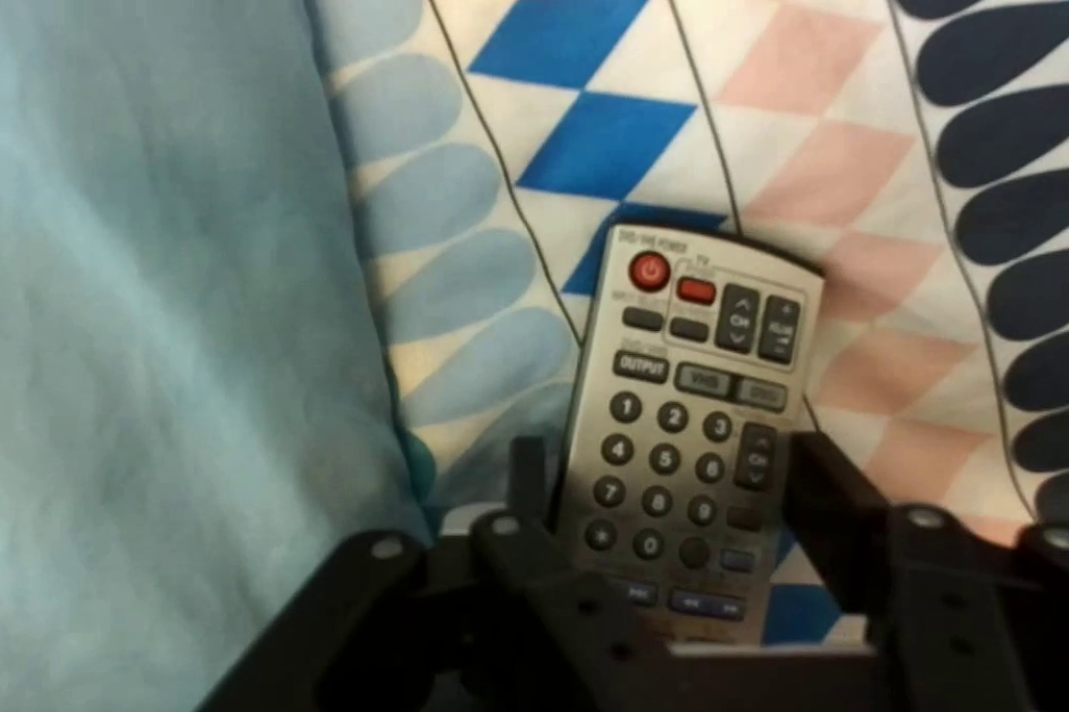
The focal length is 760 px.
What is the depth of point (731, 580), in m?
0.161
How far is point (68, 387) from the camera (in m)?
0.110
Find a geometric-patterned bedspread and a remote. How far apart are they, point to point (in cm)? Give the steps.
Geometric-patterned bedspread: at (941, 142), depth ~ 16.8 cm
Remote: at (705, 305), depth ~ 15.5 cm
Gap in the image plane ~ 6.6 cm
Depth gap = 16.8 - 15.5 = 1.3 cm
Total distance = sqrt(gap in the image plane**2 + depth gap**2) = sqrt(6.6**2 + 1.3**2) = 6.7 cm
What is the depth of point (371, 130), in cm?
15.4
